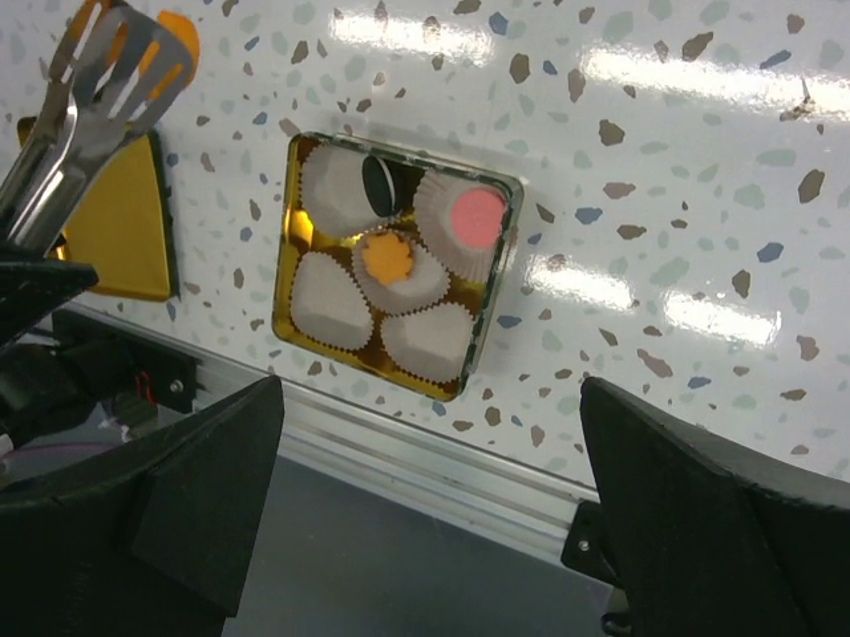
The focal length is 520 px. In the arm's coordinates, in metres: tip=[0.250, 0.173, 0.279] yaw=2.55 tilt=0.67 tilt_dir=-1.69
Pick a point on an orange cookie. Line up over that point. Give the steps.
Orange cookie: pixel (388, 255)
Spot straight below the gripper: (557, 254)
Offset right in the picture ≈ -0.130 m
Offset up in the picture ≈ -0.004 m
Picture right, in the arm's axes = (cos(yaw), sin(yaw)) = (cos(2.55), sin(2.55)) = (-0.830, 0.558)
Picture up, in the arm's axes = (-sin(yaw), cos(yaw)) = (-0.558, -0.830)
Move = offset right * picture right + offset up * picture up = -0.130 * (-0.830, 0.558) + (-0.004) * (-0.558, -0.830) = (0.110, -0.069) m
Goal = tip + move = (0.250, 0.173) + (0.110, -0.069) = (0.360, 0.104) m
Length of the move = sqrt(0.110^2 + (-0.069)^2) = 0.130 m
Lined up to begin with (within 0.02 m)? 0.130 >= 0.02, so no
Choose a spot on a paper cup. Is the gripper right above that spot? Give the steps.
Paper cup: pixel (328, 311)
Spot straight below the gripper: (557, 254)
Offset right in the picture ≈ -0.191 m
Offset up in the picture ≈ -0.058 m
Picture right, in the arm's axes = (cos(yaw), sin(yaw)) = (cos(2.55), sin(2.55)) = (-0.830, 0.558)
Picture up, in the arm's axes = (-sin(yaw), cos(yaw)) = (-0.558, -0.830)
Move = offset right * picture right + offset up * picture up = -0.191 * (-0.830, 0.558) + (-0.058) * (-0.558, -0.830) = (0.191, -0.058) m
Goal = tip + move = (0.250, 0.173) + (0.191, -0.058) = (0.441, 0.115) m
Length of the move = sqrt(0.191^2 + (-0.058)^2) = 0.200 m
Lined up (within 0.02 m)? 0.200 >= 0.02, so no
